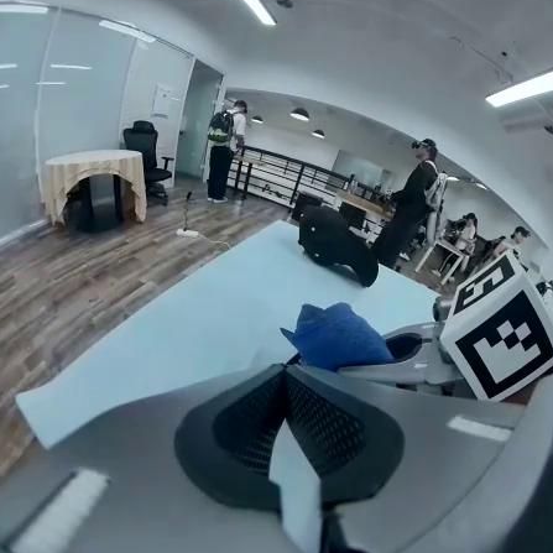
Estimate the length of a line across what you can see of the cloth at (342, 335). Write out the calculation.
Physical span ≈ 9.9 cm
Opposite edges: (288, 339), (379, 333)
Span in the image = sqrt((379 - 288)^2 + (339 - 333)^2) = 91 px
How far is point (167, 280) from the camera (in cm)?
125.1
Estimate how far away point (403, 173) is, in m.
3.346
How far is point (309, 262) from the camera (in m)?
0.486
